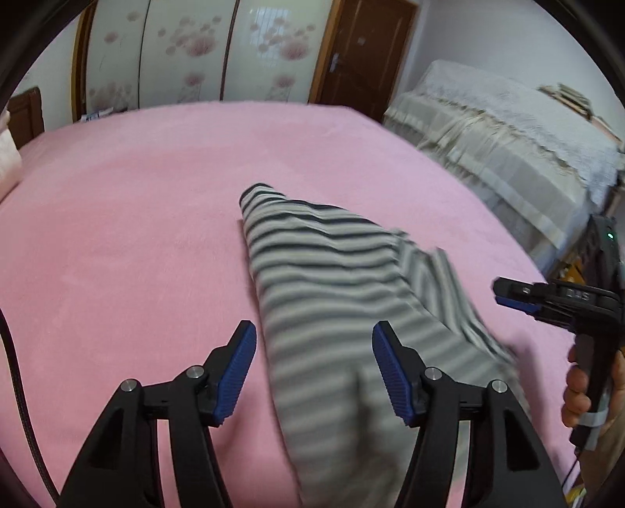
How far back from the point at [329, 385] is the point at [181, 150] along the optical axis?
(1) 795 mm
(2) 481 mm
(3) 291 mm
(3)
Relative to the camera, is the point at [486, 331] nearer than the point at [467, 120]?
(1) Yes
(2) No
(1)
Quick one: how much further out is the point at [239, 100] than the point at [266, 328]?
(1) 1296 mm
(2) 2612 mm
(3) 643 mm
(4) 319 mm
(1)
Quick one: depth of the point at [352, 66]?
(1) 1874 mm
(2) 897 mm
(1)
